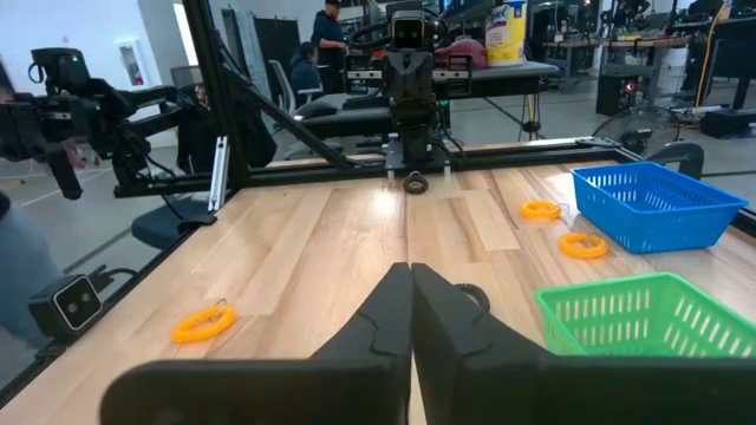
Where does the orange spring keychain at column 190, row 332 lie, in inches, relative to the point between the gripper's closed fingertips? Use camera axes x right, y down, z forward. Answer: (-7.5, 3.8, 10.3)
